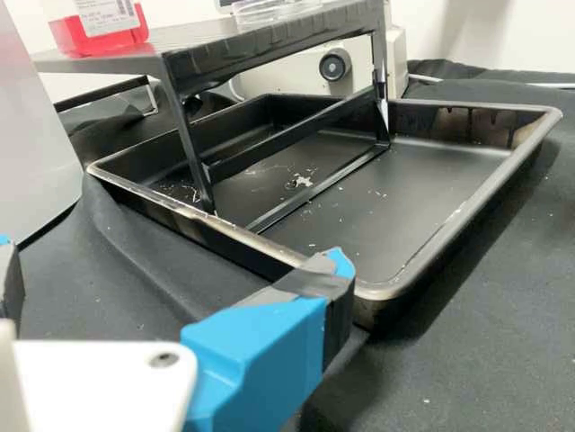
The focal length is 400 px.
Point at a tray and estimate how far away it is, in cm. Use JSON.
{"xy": [396, 211], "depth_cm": 33.5}
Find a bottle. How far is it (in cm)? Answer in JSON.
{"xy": [88, 27], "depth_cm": 35.5}
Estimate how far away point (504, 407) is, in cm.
18.3
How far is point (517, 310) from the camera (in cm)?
22.8
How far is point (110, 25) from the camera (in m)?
0.365
